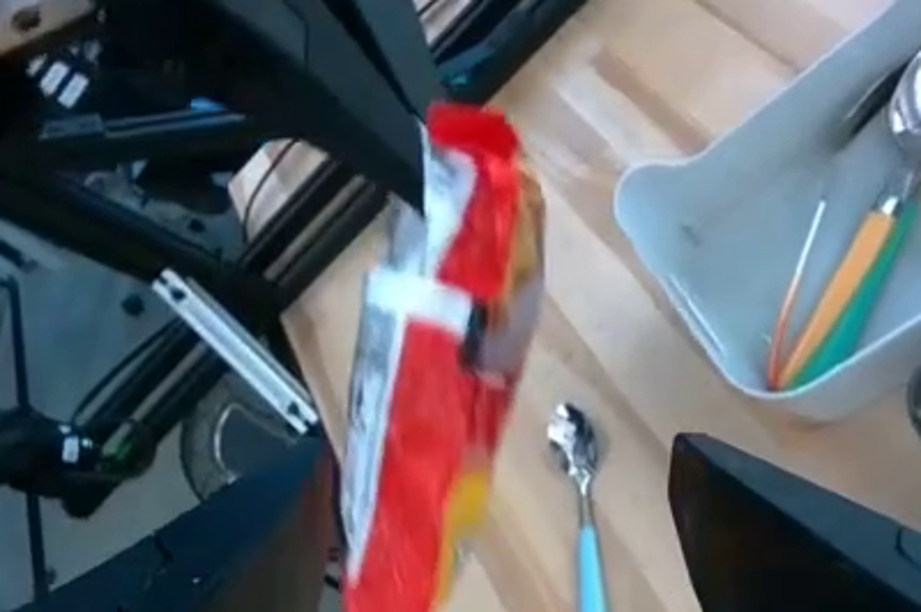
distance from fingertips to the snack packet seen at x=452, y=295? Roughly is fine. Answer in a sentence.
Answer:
Measured at the fingertips, my distance to the snack packet seen at x=452, y=295 is 38 mm.
